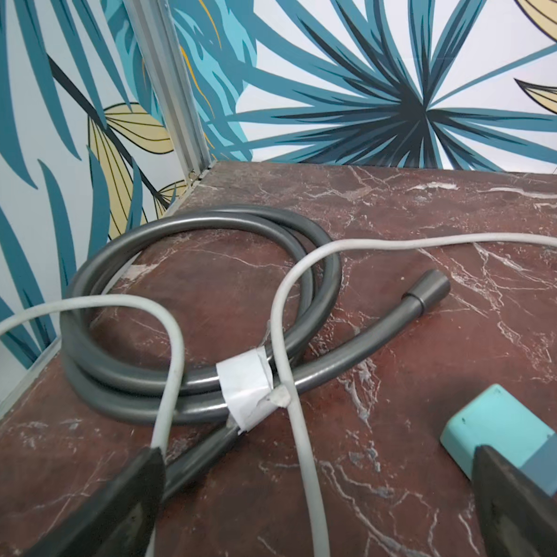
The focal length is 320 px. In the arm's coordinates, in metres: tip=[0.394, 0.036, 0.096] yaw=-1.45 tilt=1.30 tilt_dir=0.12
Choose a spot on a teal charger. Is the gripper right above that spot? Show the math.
Teal charger: pixel (495, 421)
Spot straight below the gripper: (317, 519)
Gap right in the image: about 0.090 m
Gap up in the image: about 0.035 m
Image right, in the arm's axes = (cos(yaw), sin(yaw)) = (cos(-1.45), sin(-1.45)) = (0.121, -0.993)
Image up, in the arm's axes = (-sin(yaw), cos(yaw)) = (0.993, 0.121)
Move = gap right * image right + gap up * image up = 0.090 * (0.121, -0.993) + 0.035 * (0.993, 0.121) = (0.046, -0.085) m
New position = tip + move = (0.394, 0.036) + (0.046, -0.085) = (0.440, -0.049) m
Distance to move = sqrt(0.046^2 + (-0.085)^2) = 0.097 m
Lined up (within 0.02 m)? 0.097 >= 0.02, so no
